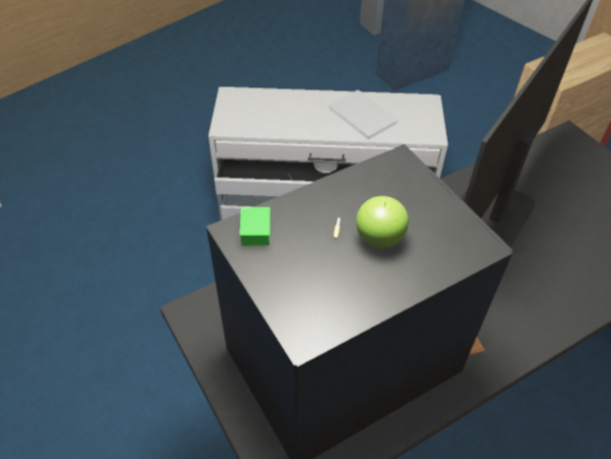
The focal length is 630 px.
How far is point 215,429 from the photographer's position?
85.50 inches

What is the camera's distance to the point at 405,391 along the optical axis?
1235 millimetres

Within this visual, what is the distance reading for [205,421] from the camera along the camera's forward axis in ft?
7.19

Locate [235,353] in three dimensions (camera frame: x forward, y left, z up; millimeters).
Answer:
(1298, 145, -256)

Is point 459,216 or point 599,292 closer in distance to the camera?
point 459,216

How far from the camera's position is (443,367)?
125.4 centimetres

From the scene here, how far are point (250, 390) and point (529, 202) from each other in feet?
2.88

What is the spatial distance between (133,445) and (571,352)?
5.350 feet

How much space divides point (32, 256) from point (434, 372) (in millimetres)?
1994

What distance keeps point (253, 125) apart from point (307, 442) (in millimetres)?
1520

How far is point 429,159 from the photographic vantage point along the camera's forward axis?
240.8cm

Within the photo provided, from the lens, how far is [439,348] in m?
1.16

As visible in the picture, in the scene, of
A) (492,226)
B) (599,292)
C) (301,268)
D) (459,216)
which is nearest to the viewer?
(301,268)

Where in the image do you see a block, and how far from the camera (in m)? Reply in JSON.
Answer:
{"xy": [255, 227], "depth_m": 1.022}

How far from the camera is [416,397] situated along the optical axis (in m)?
1.30

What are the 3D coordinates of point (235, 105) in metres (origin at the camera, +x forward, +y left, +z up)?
(2.501, 0.280, 0.494)

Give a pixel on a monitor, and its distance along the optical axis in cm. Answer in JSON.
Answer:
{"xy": [518, 139], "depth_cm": 140.4}

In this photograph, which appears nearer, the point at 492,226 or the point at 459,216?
the point at 459,216

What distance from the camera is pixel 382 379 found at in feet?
3.67
